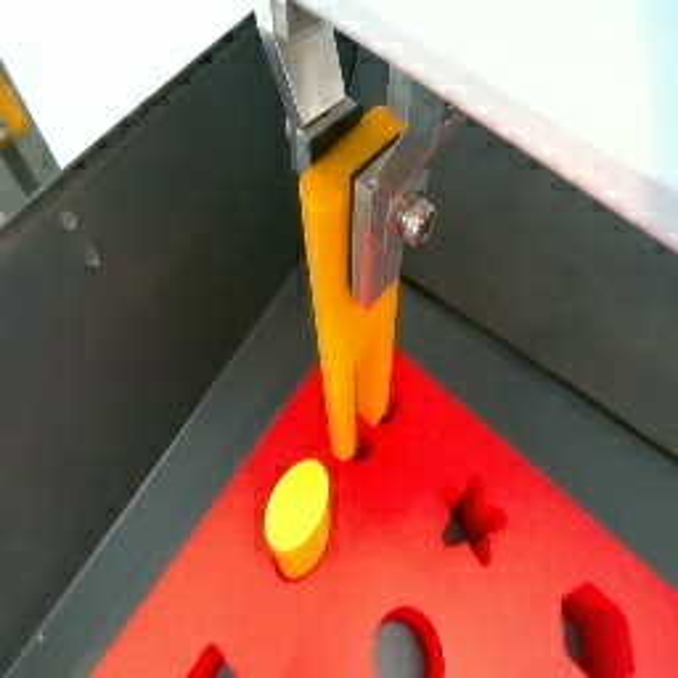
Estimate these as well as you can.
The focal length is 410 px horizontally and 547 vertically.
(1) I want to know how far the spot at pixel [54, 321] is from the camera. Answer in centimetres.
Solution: around 22.2 centimetres
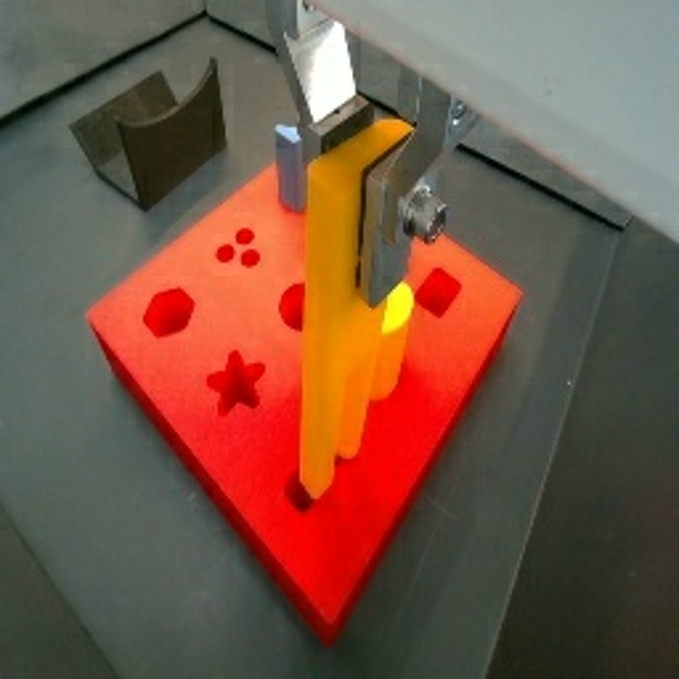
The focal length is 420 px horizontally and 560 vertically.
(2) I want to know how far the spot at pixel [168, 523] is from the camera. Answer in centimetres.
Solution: around 27.3 centimetres
